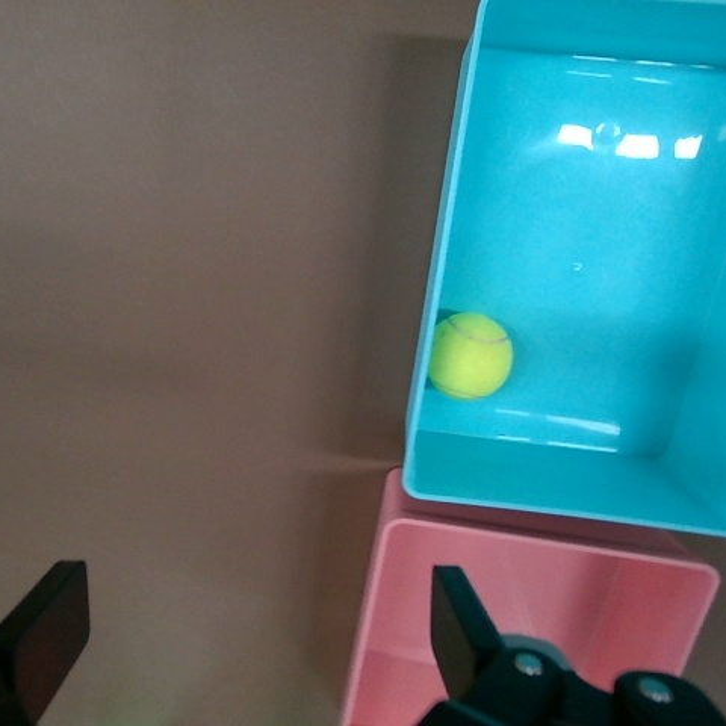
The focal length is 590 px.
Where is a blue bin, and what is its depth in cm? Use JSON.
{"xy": [570, 499], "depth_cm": 42.7}
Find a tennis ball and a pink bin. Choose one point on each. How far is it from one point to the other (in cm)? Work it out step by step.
Tennis ball: pixel (471, 357), depth ≈ 43.1 cm
Pink bin: pixel (542, 620), depth ≈ 53.1 cm
Gap across the image ≈ 25.7 cm
Depth gap = 53.1 - 43.1 = 10.0 cm
Total distance = √(gap across the image² + depth gap²) = √(25.7² + 10.0²) = 27.6 cm
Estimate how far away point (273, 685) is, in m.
0.58
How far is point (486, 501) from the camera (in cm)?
41.5
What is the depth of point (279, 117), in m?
0.42
